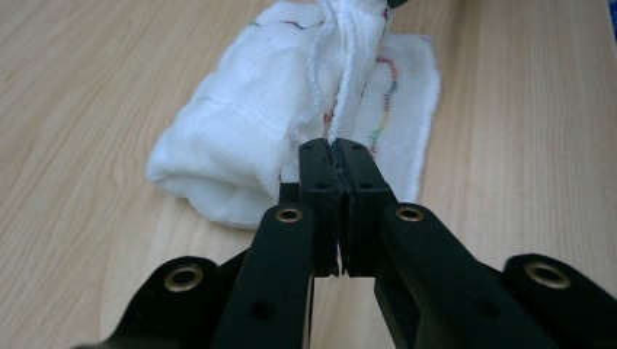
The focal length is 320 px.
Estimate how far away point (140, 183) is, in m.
0.19
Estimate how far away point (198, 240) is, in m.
0.17
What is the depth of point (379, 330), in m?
0.14
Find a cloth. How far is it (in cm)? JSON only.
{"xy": [317, 76], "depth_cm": 11.5}
